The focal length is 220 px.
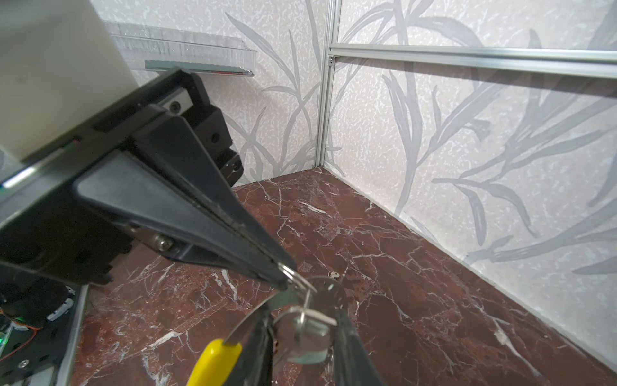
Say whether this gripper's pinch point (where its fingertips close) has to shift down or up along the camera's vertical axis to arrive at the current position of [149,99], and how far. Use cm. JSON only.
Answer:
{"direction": "up", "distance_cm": 9.4}

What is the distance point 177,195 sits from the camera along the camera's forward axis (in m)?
0.082

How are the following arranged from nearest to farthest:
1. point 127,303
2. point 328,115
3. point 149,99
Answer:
point 149,99 → point 127,303 → point 328,115

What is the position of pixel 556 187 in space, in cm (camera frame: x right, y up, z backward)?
(45.0, 1.3, -38.2)

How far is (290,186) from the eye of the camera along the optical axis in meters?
0.754

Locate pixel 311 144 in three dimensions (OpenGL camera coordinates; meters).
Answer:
(0.045, 0.193, -0.895)

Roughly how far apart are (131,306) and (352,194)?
2.004 ft

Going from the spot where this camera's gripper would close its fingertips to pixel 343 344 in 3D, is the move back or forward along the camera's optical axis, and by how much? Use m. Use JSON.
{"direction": "back", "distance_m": 0.024}

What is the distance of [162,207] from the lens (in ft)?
0.260

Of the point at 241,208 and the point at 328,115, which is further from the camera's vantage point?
the point at 328,115

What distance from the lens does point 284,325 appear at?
0.264ft

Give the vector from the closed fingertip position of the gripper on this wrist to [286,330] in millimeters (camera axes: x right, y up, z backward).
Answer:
(-4, 3, 14)

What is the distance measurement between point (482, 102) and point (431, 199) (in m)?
0.230

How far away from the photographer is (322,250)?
0.516 meters

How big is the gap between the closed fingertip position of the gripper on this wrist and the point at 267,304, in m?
0.015

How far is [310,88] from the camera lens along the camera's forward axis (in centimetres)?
78.7

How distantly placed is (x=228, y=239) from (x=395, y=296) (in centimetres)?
44.0

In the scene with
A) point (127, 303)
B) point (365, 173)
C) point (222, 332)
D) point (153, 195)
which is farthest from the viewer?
point (365, 173)

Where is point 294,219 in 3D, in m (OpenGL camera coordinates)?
(-0.018, -0.066, -0.604)

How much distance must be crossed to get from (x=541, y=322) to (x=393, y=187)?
394 mm

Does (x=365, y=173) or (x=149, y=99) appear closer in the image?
(x=149, y=99)

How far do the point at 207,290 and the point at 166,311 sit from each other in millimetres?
70

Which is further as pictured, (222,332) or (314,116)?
(314,116)

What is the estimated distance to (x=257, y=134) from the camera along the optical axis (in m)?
0.762

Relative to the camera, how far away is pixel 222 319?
1.229ft

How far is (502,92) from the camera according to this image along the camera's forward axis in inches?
16.31

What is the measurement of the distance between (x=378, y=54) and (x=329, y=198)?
0.398 meters
